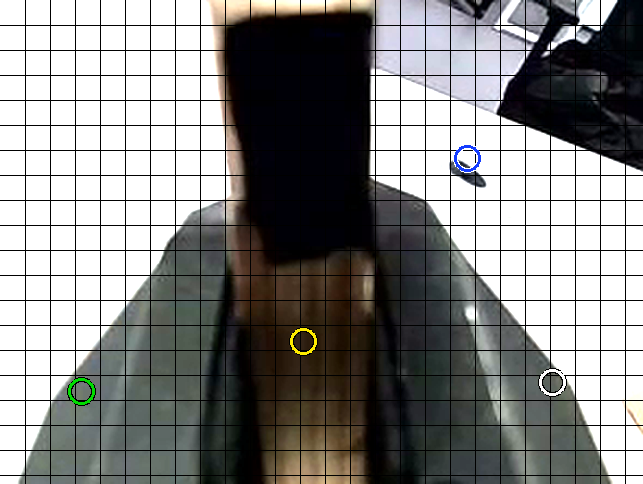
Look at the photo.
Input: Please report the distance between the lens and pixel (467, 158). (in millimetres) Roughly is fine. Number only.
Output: 498
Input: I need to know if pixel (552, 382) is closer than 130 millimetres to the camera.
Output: yes
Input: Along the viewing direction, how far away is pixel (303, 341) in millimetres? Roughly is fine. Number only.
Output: 68
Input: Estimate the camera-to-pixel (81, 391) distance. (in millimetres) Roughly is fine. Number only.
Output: 61
